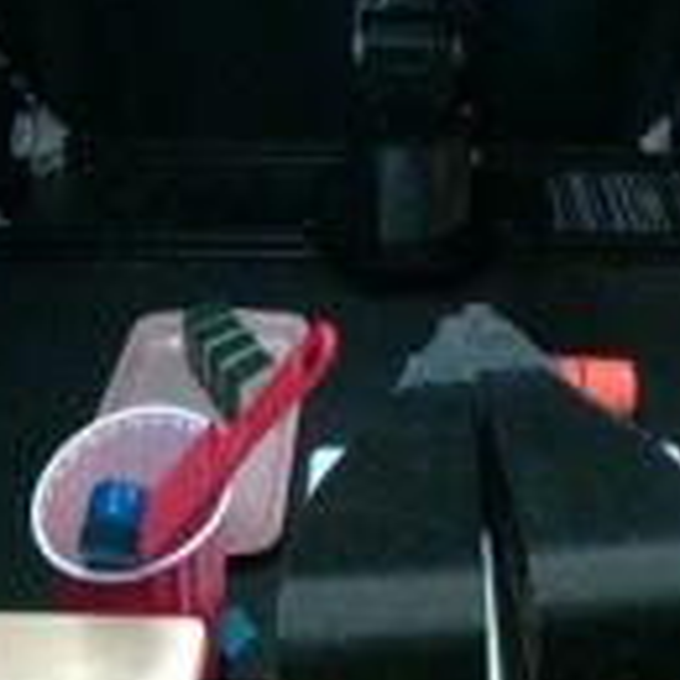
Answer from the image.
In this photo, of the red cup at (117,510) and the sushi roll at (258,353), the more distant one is the sushi roll.
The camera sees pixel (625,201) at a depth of 84.2 cm.
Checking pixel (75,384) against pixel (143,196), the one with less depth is pixel (75,384).
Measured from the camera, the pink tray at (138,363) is 69.0 cm away.
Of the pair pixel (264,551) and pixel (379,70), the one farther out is pixel (379,70).
